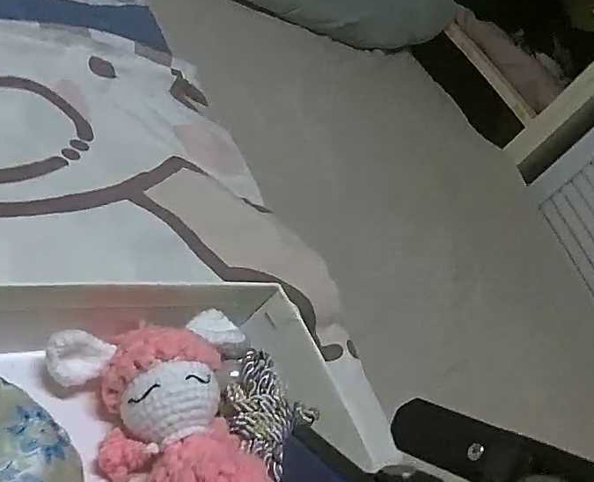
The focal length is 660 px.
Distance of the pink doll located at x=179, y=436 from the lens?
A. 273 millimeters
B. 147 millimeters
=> A. 273 millimeters
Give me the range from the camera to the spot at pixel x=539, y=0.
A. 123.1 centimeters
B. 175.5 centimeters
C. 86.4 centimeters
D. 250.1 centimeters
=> A. 123.1 centimeters
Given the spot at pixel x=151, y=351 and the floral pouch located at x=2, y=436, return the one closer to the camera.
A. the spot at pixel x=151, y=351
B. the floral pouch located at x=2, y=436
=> B. the floral pouch located at x=2, y=436
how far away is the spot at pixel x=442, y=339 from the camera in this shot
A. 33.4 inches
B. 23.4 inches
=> B. 23.4 inches
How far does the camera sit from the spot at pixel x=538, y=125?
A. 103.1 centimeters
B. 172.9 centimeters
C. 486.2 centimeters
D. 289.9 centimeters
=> A. 103.1 centimeters
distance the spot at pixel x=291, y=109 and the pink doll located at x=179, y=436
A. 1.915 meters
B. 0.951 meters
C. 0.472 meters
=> C. 0.472 meters
